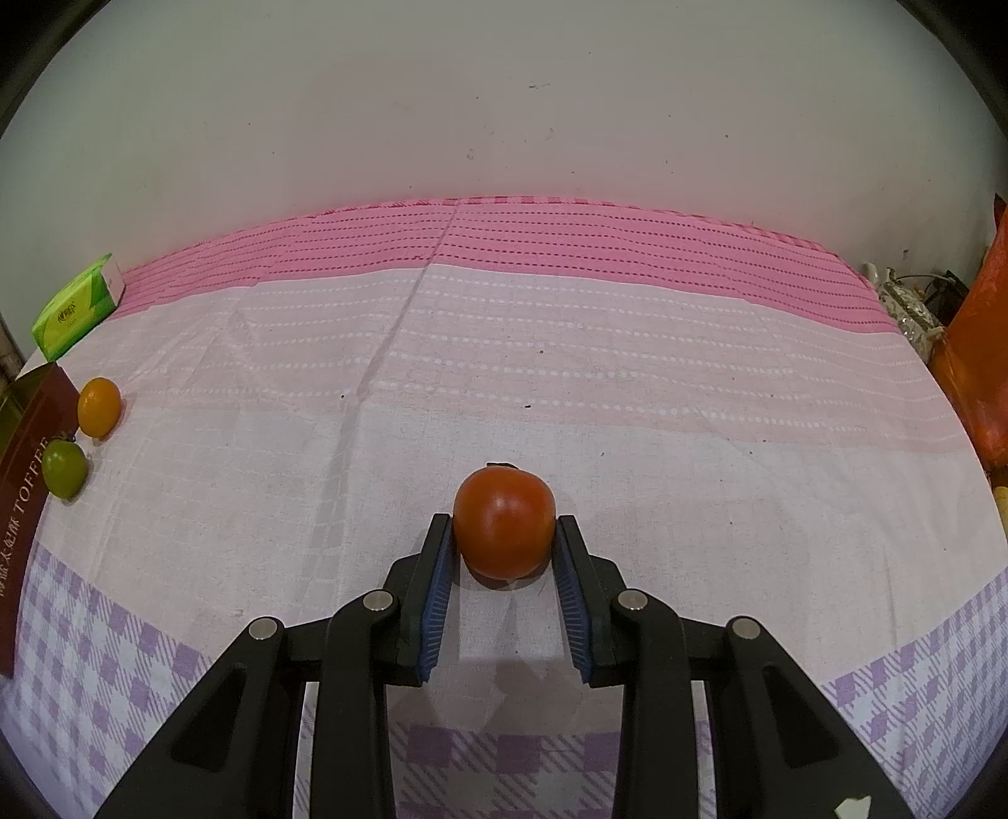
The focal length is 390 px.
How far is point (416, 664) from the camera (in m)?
0.062
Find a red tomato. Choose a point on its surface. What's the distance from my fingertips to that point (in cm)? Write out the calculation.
Where the fingertips would meet: at (504, 534), depth ~ 12.9 cm
Red tomato: at (505, 510), depth ~ 10.4 cm
Ahead = object depth - fingertip depth = 10.4 - 12.9 = -2.5 cm
Right of the fingertips ~ 0.0 cm
Down from the fingertips ~ -1.4 cm
Straight-line distance = sqrt(ahead**2 + right**2 + down**2) = sqrt((-2.5)**2 + 0.0**2 + (-1.4)**2) = 2.9 cm
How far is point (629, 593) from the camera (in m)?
0.077
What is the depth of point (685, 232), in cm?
29.3
